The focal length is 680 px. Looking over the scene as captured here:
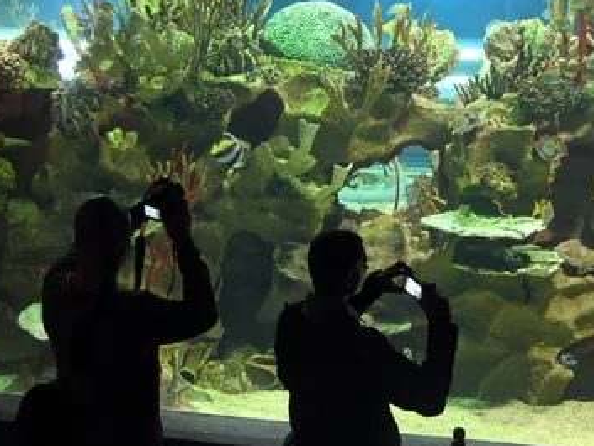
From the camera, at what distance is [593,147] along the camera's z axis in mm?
7588

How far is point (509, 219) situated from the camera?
275 inches

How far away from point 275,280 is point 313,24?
3.27m

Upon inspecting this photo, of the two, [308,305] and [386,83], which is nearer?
[308,305]

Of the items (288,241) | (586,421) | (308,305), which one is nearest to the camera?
(308,305)

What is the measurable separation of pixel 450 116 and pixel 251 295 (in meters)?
3.11

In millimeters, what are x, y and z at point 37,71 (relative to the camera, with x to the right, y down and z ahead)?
(-2662, -1569, 7203)

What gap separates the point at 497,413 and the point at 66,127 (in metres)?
5.22

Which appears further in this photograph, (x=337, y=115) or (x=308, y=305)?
(x=337, y=115)

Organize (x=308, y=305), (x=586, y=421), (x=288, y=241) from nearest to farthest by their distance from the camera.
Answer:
(x=308, y=305) < (x=586, y=421) < (x=288, y=241)

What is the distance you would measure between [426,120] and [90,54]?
12.2 feet

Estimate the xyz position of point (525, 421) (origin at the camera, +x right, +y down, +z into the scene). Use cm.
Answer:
(221, 191, 653)

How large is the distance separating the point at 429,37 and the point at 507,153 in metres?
2.24

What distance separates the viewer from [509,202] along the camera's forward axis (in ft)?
24.3

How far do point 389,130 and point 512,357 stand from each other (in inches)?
112

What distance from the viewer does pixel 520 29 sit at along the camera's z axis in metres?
8.40

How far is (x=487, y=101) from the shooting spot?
25.5 ft

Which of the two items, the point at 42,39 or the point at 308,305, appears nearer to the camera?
the point at 308,305

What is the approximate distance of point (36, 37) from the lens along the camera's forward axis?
720 centimetres

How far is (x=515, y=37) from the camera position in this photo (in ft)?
27.2

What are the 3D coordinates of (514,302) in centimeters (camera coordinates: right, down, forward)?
(229, 84, 710)

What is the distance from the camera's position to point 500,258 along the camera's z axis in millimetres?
6950

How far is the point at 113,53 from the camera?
23.1ft
